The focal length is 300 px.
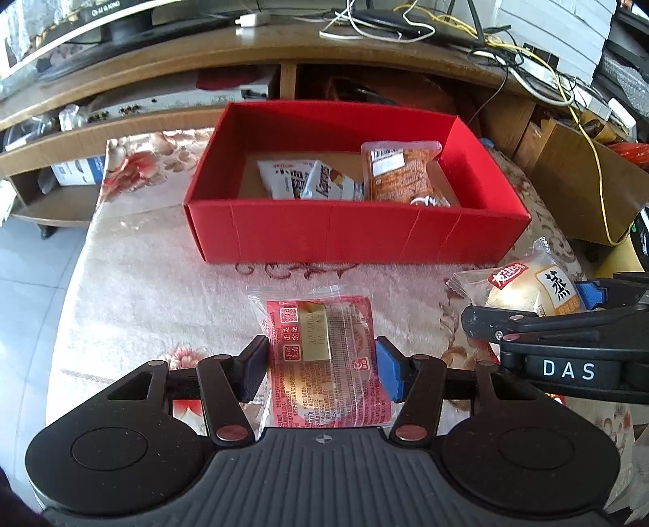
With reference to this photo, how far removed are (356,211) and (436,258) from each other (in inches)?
3.84

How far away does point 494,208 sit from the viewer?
26.9 cm

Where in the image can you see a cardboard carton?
(580, 190)

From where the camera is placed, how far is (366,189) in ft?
0.973

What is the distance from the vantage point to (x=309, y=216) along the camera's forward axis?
0.209 m

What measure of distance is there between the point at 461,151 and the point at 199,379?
1.182 feet

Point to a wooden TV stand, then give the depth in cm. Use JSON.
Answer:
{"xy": [283, 56], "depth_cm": 29.0}

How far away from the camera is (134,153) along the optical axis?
34.3 cm

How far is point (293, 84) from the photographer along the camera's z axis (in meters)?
0.351

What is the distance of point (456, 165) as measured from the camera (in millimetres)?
338

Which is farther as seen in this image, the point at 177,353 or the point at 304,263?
the point at 304,263

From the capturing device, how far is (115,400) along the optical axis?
0.067 meters

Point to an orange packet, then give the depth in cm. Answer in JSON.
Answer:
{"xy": [401, 174], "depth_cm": 28.2}

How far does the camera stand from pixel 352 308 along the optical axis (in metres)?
0.150

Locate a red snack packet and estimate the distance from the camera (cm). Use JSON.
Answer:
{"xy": [324, 336], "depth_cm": 14.0}

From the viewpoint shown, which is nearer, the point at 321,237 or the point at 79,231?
the point at 321,237

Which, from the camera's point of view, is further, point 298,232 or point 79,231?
point 79,231

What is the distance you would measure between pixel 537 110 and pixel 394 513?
24.18 inches

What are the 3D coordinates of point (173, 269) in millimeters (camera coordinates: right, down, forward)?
(-130, 4, 240)

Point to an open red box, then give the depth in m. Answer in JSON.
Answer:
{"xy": [345, 231], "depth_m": 0.223}

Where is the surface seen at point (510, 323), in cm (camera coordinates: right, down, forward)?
(8.3, 2.6, 11.5)

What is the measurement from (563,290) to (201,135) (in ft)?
1.338
